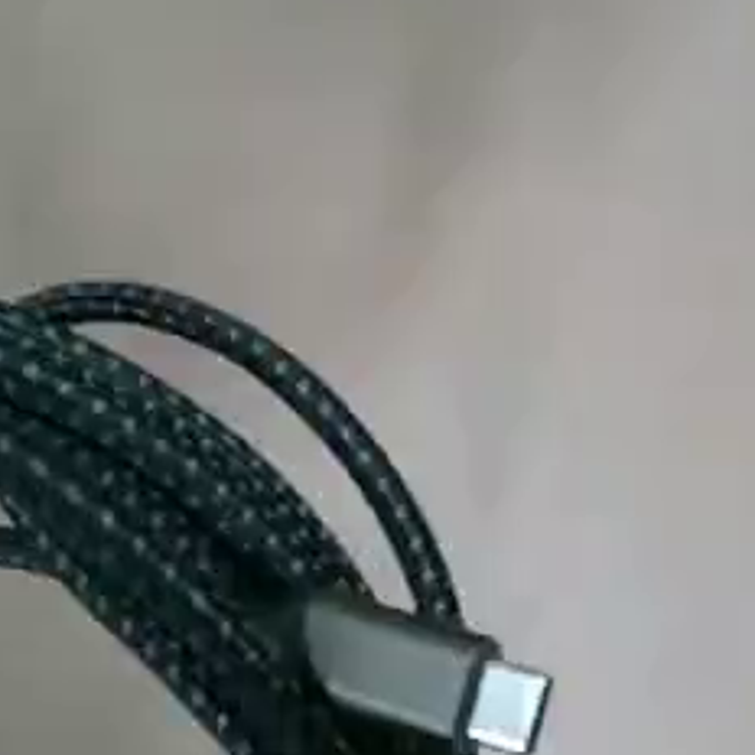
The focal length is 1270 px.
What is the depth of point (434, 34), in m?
0.33
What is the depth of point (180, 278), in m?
0.35
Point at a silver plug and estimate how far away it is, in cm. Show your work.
Location: (424, 675)
Endpoints: (299, 628), (539, 719)
Span in the image = √((539 − 299)² + (719 − 628)²) = 257 px
Real span ≈ 2.5 cm
Distance from the camera = focal length × real span / span in the image = 1270 × 2.5 / 257 = 12.4 cm
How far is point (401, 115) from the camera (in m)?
0.34
